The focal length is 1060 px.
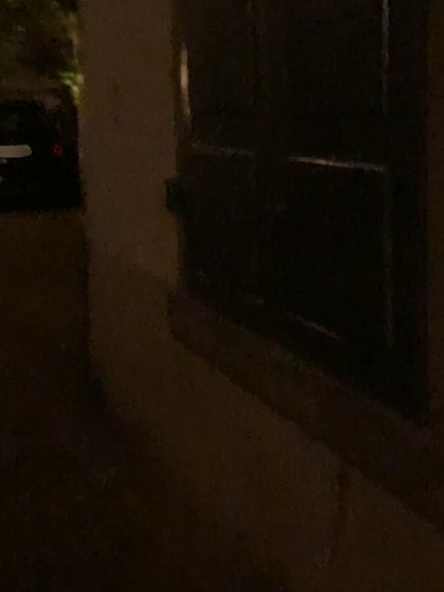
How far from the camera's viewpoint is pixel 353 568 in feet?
7.51

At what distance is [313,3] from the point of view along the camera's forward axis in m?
2.23

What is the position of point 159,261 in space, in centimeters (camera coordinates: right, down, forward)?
(-21, -12, 362)

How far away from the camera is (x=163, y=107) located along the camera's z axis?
3607 mm

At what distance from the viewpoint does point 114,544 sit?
357 centimetres

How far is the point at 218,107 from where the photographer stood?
9.35 ft

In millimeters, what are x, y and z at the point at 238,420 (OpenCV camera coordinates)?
(44, 333, 2914)

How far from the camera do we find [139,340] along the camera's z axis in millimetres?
3824

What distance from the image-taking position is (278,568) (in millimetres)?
2702

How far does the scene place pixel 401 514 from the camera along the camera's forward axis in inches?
81.8

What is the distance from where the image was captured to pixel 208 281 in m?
3.05

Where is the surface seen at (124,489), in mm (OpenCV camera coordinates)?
(-362, 712, 4000)
